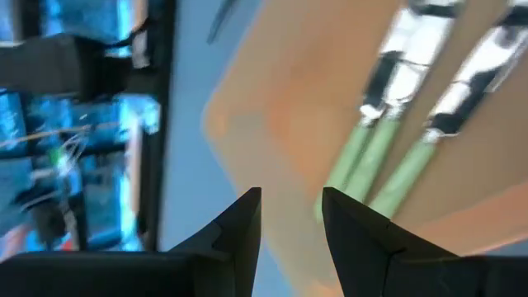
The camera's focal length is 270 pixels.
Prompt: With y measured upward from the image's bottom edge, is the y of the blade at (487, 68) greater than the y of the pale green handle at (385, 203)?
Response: Yes.

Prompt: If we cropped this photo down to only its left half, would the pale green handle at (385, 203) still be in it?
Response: No.

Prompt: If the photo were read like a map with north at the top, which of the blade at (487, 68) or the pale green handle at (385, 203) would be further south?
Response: The pale green handle.

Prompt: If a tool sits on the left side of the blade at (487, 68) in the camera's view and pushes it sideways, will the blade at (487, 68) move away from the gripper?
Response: Yes.

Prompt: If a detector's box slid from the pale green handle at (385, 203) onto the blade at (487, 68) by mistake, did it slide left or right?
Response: Right.

